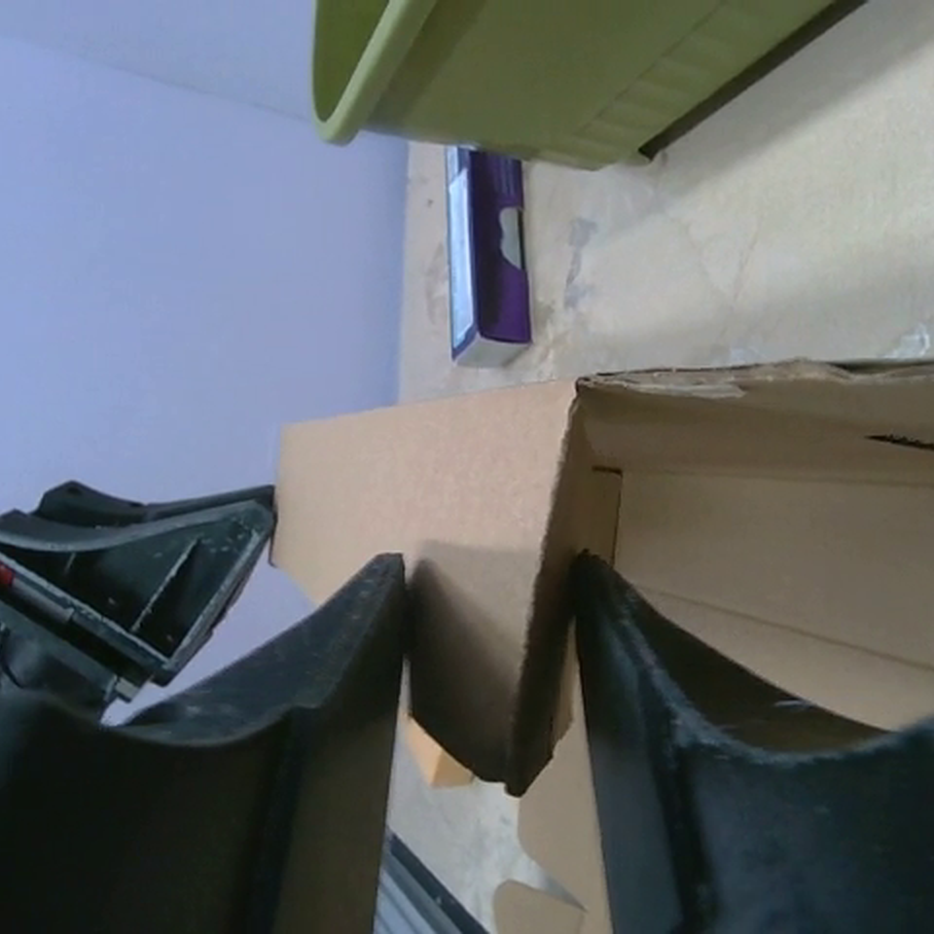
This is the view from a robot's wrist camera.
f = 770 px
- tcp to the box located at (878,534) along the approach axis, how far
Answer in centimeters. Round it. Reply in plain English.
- The forward distance from the fingertips along the gripper's axis to the box located at (878,534) is 7 cm.
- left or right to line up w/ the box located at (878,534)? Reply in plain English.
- Aligning the TCP with the box located at (878,534) requires a shift to the right.
